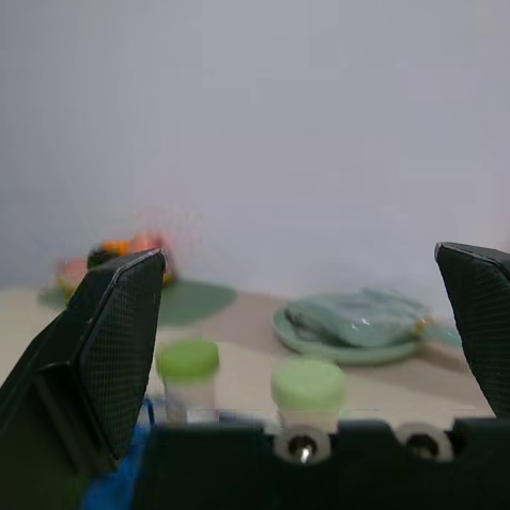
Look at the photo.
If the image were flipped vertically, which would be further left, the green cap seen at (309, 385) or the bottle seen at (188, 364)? The bottle
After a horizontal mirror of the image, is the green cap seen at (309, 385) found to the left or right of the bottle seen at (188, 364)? Left
